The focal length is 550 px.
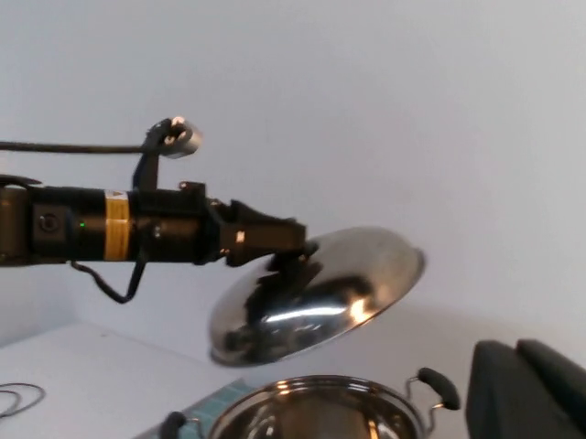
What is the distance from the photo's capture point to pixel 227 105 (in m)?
0.784

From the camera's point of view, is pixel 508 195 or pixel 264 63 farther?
pixel 264 63

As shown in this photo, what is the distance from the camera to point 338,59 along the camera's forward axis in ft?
2.230

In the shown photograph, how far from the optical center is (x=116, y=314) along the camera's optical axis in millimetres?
1066

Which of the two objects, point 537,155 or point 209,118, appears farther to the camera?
point 209,118

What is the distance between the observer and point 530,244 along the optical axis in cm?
61.1

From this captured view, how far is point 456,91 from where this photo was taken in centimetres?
61.2

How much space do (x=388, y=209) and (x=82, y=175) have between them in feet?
1.708

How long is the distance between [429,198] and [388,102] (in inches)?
4.85

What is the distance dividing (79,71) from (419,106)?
57.3 cm

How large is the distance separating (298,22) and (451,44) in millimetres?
199

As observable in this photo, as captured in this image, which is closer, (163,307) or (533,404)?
(533,404)

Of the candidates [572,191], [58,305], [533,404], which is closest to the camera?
[533,404]

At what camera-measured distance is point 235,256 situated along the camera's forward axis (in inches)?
16.38

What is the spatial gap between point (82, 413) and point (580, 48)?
819 mm

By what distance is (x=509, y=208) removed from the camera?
2.008 feet

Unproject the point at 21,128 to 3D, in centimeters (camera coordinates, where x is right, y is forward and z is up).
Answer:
(-49.3, 102.6, 18.9)

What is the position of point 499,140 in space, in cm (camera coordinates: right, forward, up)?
(22.2, 59.7, 9.7)

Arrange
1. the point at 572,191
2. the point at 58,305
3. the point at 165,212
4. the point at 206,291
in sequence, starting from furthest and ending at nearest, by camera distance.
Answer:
the point at 58,305 → the point at 206,291 → the point at 572,191 → the point at 165,212

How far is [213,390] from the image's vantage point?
88.9 centimetres

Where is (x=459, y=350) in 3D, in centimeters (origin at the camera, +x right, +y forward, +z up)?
(21.3, 71.0, -15.2)

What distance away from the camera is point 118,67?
86.2 cm

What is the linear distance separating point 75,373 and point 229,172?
48.2 cm
